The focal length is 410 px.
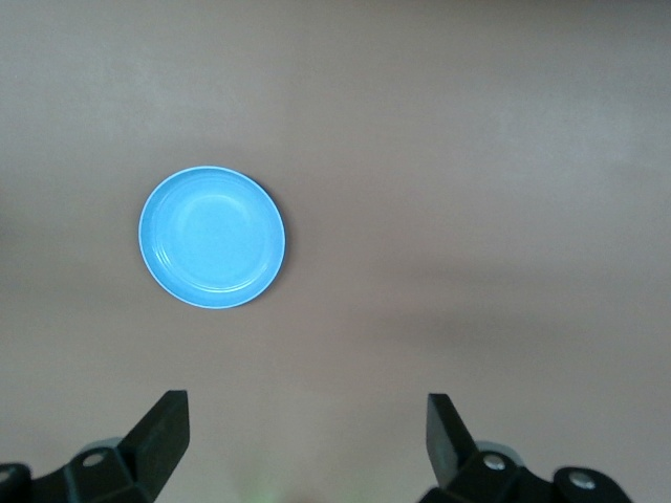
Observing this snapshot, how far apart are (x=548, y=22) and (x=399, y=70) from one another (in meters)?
0.21

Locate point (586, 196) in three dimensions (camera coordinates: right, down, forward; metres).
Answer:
(0.360, -0.082, 0.583)

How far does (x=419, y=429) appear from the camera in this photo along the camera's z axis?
0.65m

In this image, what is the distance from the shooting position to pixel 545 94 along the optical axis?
55.2 cm

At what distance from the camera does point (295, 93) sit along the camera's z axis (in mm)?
541

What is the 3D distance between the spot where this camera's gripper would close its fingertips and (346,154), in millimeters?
443

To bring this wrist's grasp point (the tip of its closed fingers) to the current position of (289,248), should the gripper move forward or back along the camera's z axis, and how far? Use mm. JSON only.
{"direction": "forward", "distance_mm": 420}

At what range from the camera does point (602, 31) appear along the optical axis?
0.54 metres

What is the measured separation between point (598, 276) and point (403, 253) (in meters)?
0.30

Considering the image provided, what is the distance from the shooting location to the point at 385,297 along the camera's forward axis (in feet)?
1.98

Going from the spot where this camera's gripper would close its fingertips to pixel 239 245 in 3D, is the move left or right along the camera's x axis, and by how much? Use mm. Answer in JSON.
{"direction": "left", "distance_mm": 128}

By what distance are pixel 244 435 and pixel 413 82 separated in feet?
1.93

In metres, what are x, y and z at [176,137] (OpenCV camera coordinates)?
(-0.219, -0.156, 0.547)

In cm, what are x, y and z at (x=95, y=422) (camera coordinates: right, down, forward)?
(-38.1, 26.7, 63.1)

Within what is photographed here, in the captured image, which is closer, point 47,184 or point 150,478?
point 150,478

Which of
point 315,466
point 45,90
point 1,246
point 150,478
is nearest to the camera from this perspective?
point 150,478

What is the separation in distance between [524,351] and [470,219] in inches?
9.04

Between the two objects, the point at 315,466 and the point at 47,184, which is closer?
the point at 47,184

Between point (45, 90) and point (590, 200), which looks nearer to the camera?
point (45, 90)

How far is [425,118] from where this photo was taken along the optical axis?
0.55 m

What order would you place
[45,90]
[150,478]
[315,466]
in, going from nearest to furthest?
[150,478] → [45,90] → [315,466]

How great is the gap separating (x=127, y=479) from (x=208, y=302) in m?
0.49

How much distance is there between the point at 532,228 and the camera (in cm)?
59.1

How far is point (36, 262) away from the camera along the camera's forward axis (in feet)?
1.89

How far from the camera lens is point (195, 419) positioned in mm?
637

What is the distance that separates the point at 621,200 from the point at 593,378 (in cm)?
28.2

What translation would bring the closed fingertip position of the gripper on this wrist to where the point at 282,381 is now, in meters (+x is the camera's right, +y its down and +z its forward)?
(-0.075, 0.140, 0.464)
